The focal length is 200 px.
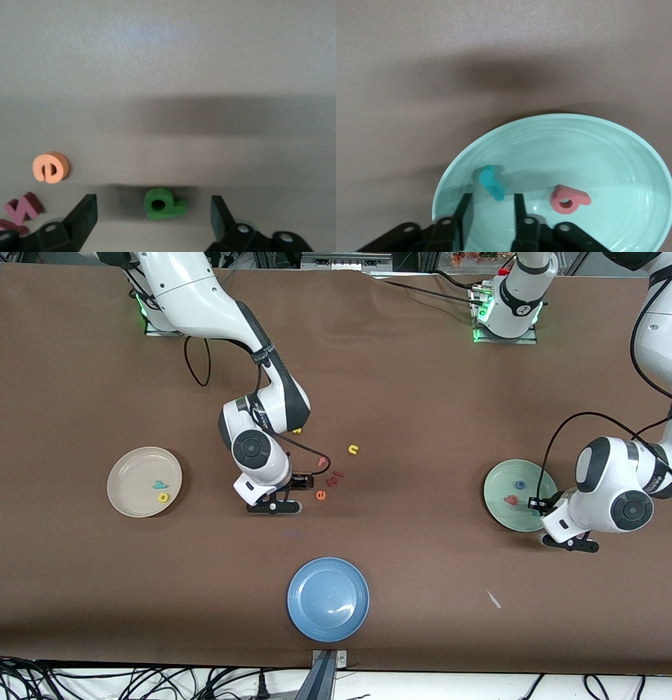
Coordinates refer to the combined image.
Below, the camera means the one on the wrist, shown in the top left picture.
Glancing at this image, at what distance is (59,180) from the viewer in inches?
6.27

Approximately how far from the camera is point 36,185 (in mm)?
172

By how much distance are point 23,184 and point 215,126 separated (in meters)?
0.168

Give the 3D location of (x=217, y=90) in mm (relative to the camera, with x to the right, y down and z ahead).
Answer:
(35, -26, 148)

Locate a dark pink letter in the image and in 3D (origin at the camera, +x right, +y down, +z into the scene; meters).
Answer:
(23, 206), at (-0.121, 0.066, 0.166)

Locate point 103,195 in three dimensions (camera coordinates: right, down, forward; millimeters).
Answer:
(-56, 58, 171)

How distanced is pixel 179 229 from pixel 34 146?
140 mm

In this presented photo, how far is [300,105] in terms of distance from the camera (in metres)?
0.147

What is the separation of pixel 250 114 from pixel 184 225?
10.8 centimetres

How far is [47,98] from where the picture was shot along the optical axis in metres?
0.155

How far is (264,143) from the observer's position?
0.506 feet

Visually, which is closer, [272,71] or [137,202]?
[272,71]

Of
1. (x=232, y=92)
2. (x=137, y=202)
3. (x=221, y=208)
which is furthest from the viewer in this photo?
(x=137, y=202)

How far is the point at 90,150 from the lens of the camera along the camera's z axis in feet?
0.534

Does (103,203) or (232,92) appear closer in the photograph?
(232,92)

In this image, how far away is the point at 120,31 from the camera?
142 mm

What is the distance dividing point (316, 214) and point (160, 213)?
127 mm

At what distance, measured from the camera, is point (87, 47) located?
0.146 m
